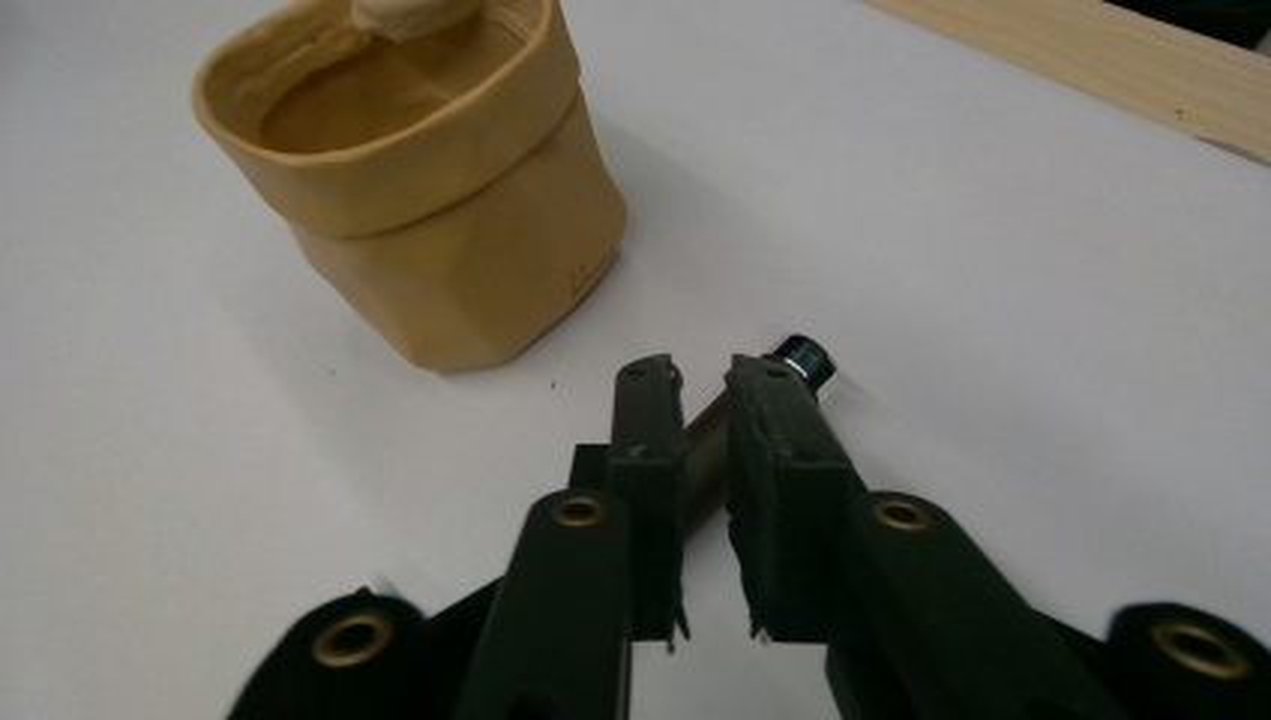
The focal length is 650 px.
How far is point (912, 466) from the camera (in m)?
0.157
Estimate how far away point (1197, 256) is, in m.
0.181
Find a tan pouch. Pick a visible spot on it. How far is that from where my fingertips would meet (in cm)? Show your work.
Where the fingertips would meet: at (686, 397), depth ≈ 11.2 cm
Tan pouch: at (412, 142), depth ≈ 11.9 cm
Forward = object depth − fingertip depth = 11.9 − 11.2 = 0.7 cm
Right of the fingertips ≈ -5.0 cm
Down from the fingertips ≈ -4.6 cm
Distance = √(forward² + right² + down²) = √(0.7² + (-5.0)² + (-4.6)²) = 6.8 cm
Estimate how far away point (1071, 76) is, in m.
0.255
